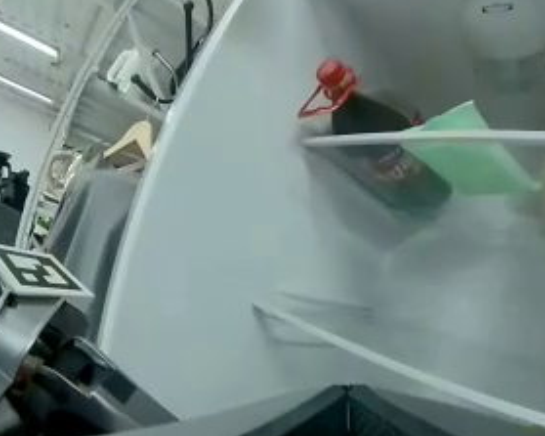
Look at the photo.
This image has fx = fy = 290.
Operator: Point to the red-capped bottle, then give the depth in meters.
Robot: 399,176, 0.363 metres
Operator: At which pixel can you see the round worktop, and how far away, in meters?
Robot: The camera can't see the round worktop from here.
